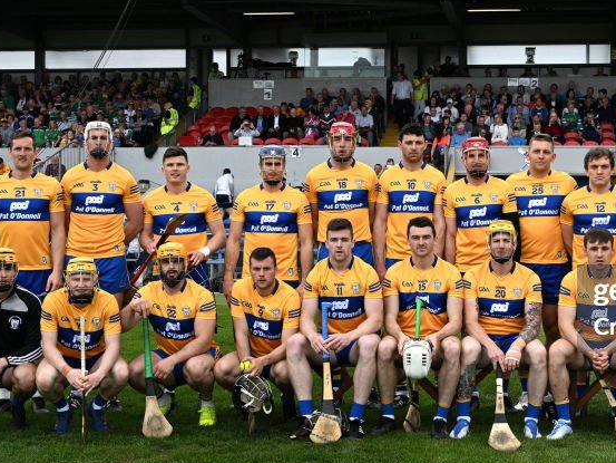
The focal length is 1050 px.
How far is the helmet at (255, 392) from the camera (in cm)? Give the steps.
Edges: (249, 373), (249, 414)
Actual size ≈ 26.9 cm
Apparent size = 414 - 373 = 41 px
Depth = focal length · actual size / apparent size = 1050 · 26.9 / 41 = 688.9 cm
